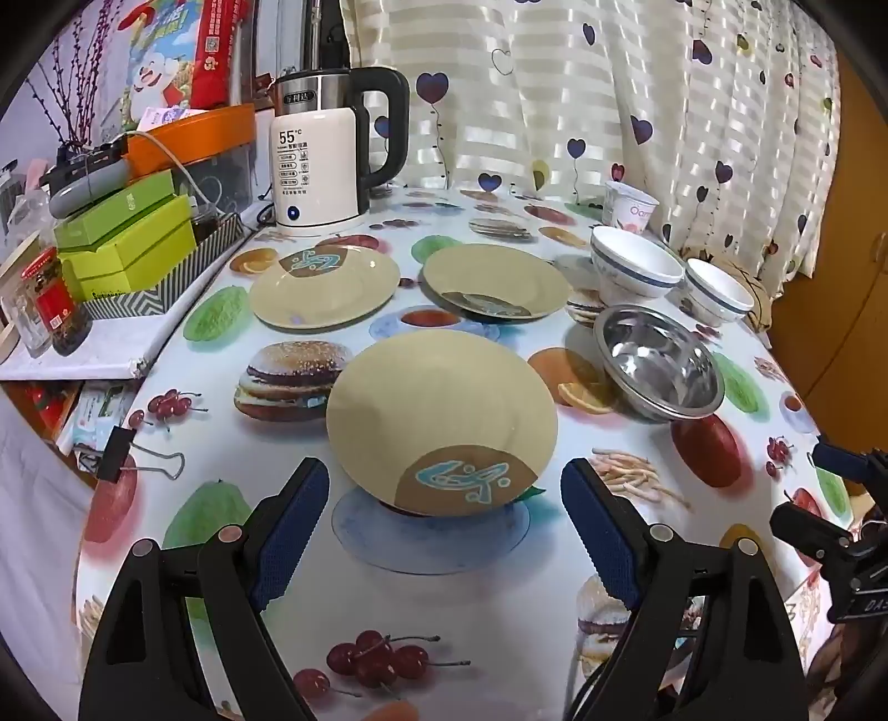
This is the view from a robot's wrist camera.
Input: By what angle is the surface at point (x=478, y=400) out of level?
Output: about 2 degrees
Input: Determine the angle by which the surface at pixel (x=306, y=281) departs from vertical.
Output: about 84 degrees
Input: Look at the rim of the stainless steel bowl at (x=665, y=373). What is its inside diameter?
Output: about 114 mm
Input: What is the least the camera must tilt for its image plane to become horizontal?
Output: about 46 degrees
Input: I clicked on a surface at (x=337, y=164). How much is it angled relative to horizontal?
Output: about 88 degrees
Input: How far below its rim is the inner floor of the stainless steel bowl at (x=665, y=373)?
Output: about 34 mm
